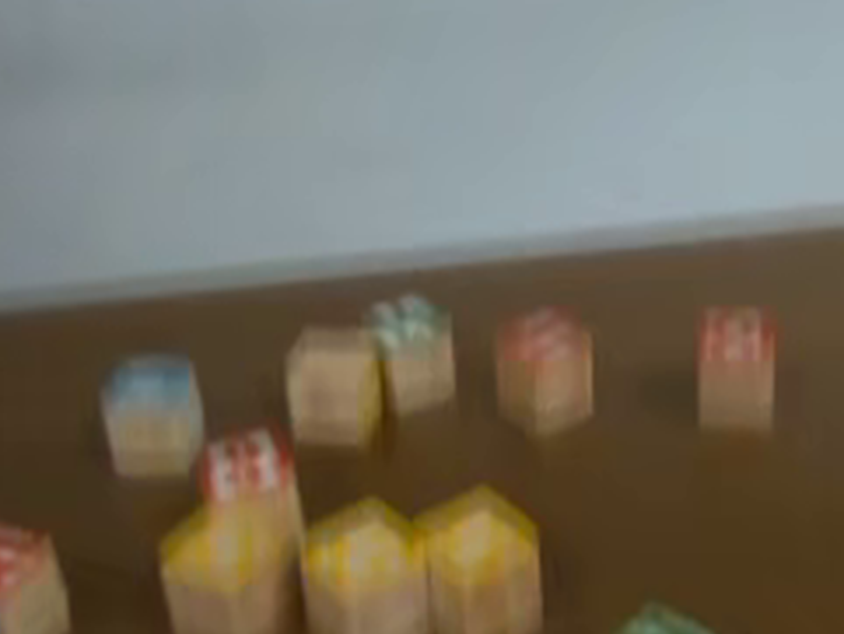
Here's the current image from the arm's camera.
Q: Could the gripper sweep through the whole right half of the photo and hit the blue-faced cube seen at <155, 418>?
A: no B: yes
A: A
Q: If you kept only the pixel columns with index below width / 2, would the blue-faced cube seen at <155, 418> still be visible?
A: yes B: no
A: A
